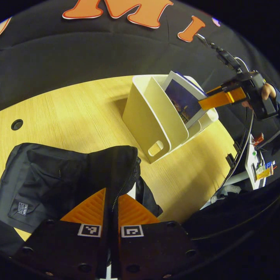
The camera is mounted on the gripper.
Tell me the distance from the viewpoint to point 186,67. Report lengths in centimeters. 65.9
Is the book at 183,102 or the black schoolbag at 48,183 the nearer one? black schoolbag
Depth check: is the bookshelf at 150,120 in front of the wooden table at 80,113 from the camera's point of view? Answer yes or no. yes
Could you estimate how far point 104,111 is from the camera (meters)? 0.464
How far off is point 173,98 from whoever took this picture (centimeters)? 38.1
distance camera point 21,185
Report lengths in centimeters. 19.2
